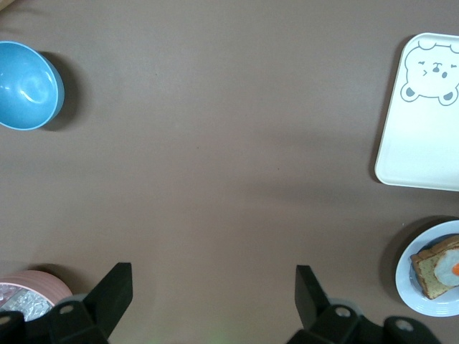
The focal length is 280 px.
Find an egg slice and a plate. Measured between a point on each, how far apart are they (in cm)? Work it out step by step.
Egg slice: at (447, 269), depth ≈ 53.3 cm
Plate: at (418, 153), depth ≈ 52.1 cm
Offset across the image ≈ 23.1 cm
Depth offset = 53.3 − 52.1 = 1.2 cm
Straight-line distance = √(offset across the image² + depth offset²) = √(23.1² + 1.2²) = 23.1 cm
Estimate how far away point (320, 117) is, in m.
0.505
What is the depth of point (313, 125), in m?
0.509
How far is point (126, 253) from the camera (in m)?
0.572
